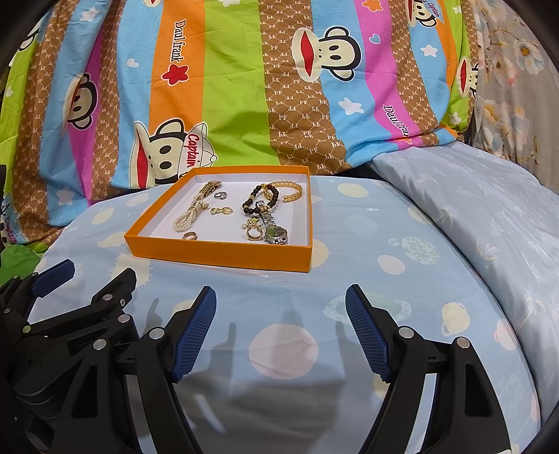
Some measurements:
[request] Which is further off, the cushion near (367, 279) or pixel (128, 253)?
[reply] Pixel (128, 253).
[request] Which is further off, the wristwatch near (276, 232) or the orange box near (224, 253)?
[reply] The wristwatch.
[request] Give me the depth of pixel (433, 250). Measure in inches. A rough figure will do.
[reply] 8 in.
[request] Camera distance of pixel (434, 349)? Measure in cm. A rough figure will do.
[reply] 6 cm.
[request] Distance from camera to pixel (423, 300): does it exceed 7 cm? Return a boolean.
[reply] True
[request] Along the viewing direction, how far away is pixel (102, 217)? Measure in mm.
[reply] 294 mm.
